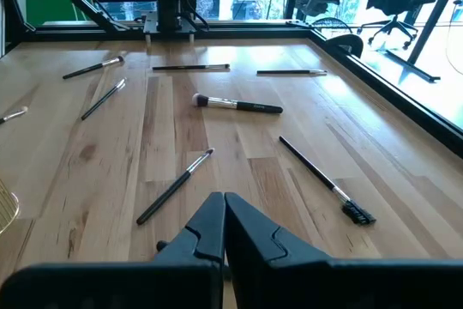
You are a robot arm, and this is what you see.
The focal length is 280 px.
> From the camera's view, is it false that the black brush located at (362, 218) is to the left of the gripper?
yes
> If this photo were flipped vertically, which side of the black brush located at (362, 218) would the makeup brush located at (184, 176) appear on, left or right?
left
